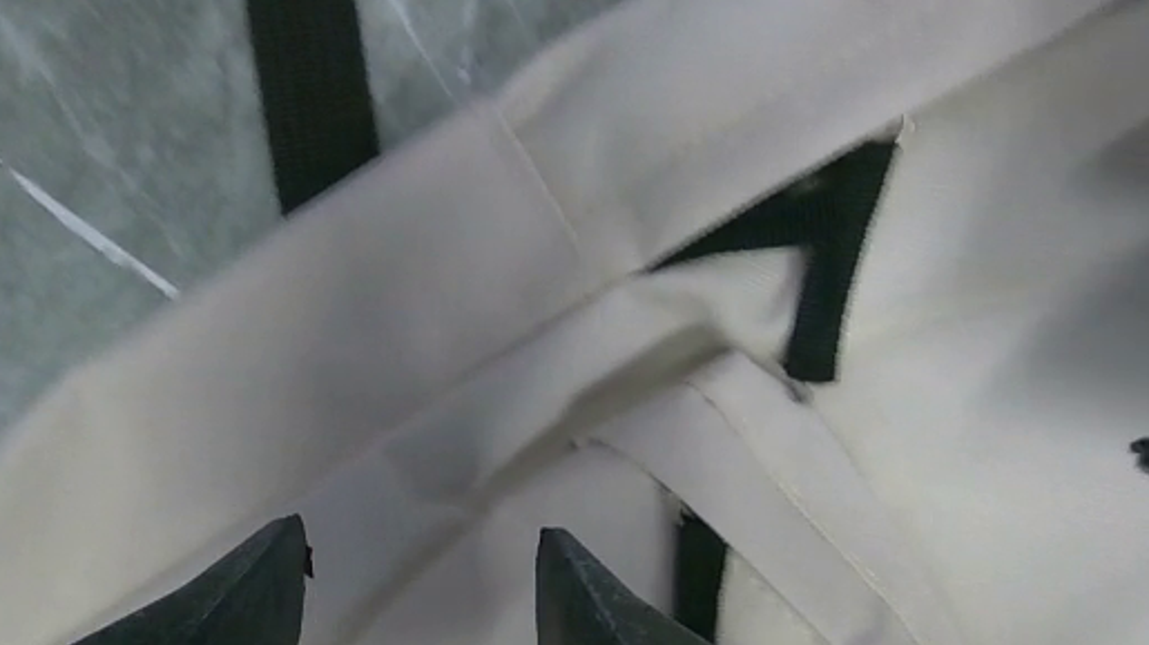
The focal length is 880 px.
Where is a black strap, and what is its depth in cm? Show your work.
Position in the image: (306, 34)
Opposite edges: (256, 57), (359, 40)
Size in the image = √((359 − 256)² + (57 − 40)²) = 104 px
Physical size ≈ 2.4 cm
Depth = focal length × physical size ÷ size in the image = 880 × 2.4 ÷ 104 = 20.3 cm
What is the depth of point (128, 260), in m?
0.200
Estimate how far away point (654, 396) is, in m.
0.174
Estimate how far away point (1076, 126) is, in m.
0.165
